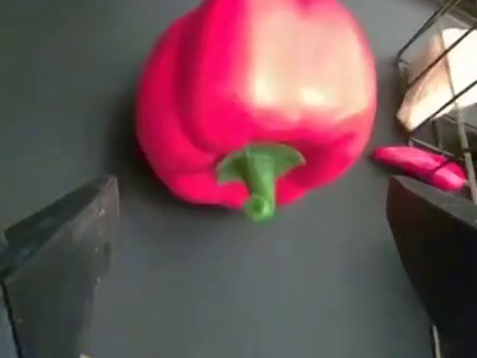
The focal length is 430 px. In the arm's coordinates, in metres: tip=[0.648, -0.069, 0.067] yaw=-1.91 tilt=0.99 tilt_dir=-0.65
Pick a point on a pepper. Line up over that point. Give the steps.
Pepper: at (257, 93)
Spot straight below the gripper: (168, 254)
Gap right in the image: about -0.002 m
Gap up in the image: about 0.027 m
Image right, in the arm's axes = (cos(yaw), sin(yaw)) = (cos(-1.91), sin(-1.91)) = (-0.333, -0.943)
Image up, in the arm's axes = (-sin(yaw), cos(yaw)) = (0.943, -0.333)
Move = gap right * image right + gap up * image up = -0.002 * (-0.333, -0.943) + 0.027 * (0.943, -0.333) = (0.026, -0.007) m
New position = tip + move = (0.648, -0.069) + (0.026, -0.007) = (0.674, -0.076) m
Length of the move = sqrt(0.026^2 + (-0.007)^2) = 0.027 m
Already lined up (within 0.02 m)? 0.027 >= 0.02, so no
